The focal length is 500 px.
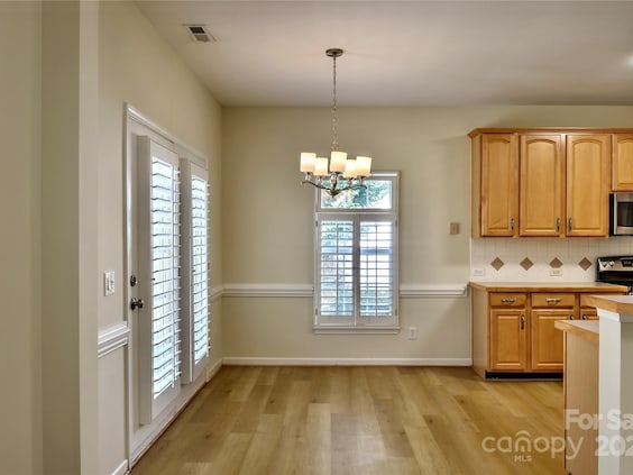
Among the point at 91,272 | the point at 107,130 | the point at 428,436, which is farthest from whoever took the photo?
the point at 428,436

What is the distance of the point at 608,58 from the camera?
3.89 metres

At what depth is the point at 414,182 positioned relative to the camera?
17.7 feet

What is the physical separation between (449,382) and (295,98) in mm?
3235

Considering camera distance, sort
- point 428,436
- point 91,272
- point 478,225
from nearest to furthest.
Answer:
point 91,272, point 428,436, point 478,225

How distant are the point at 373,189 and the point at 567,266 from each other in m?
2.26

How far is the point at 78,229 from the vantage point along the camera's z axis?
2.07 m

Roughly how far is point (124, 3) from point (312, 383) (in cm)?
349

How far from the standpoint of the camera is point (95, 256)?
223 centimetres

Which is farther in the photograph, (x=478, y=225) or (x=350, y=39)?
(x=478, y=225)

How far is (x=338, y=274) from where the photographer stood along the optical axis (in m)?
5.33

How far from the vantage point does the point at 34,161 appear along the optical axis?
2.04 m

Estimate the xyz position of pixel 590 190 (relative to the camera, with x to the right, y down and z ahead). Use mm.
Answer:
(2767, -475, 4967)

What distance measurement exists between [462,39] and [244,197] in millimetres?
2830

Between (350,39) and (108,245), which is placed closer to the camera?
(108,245)

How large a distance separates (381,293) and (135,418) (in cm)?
296

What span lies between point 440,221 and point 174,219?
119 inches

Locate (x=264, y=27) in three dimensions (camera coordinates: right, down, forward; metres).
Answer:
(-0.35, -1.41, 3.33)

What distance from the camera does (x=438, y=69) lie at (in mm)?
4159

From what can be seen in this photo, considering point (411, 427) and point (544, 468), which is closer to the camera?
point (544, 468)

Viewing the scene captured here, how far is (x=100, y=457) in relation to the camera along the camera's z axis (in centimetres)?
256

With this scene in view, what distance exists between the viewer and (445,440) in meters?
3.40

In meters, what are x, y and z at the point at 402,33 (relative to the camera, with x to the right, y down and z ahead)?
(0.59, -1.40, 3.40)
